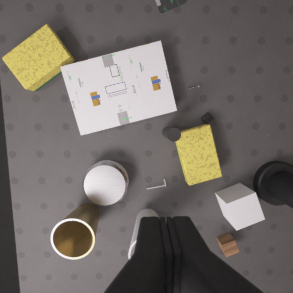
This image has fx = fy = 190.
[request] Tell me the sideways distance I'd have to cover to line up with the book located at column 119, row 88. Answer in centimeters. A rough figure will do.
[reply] Left 5 centimetres.
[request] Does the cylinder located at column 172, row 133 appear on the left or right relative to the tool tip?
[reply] Right.
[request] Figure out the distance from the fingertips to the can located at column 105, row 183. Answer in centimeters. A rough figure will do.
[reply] 27 centimetres.
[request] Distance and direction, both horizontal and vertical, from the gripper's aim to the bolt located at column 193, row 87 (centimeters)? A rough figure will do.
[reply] Right 8 centimetres, then up 12 centimetres.
